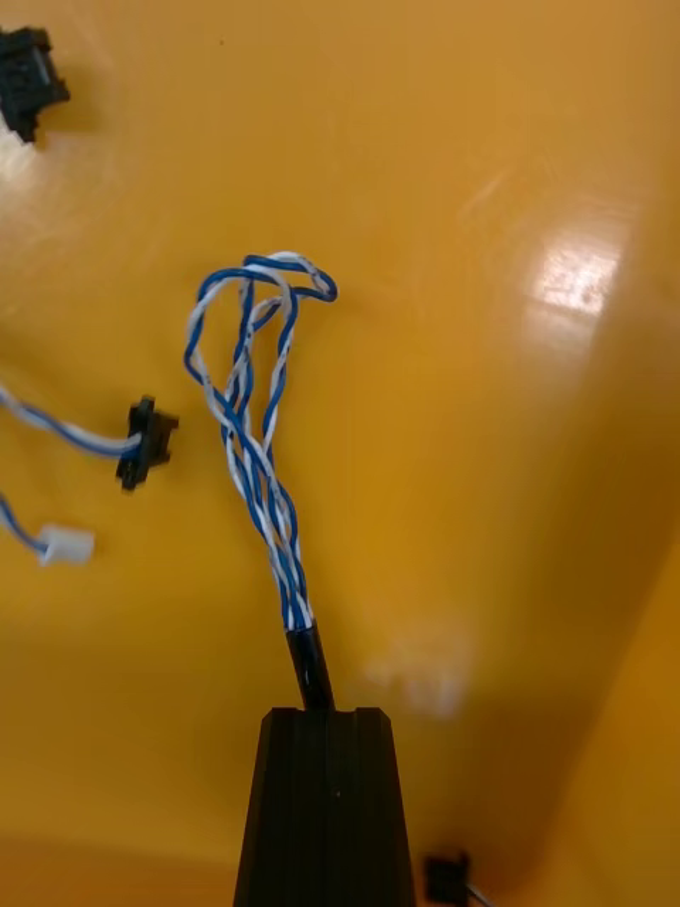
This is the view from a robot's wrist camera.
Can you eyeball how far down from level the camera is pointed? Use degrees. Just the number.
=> 76
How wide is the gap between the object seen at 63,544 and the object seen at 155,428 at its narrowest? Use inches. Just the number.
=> 0.6
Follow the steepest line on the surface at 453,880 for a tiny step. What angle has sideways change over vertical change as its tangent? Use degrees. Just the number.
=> 84
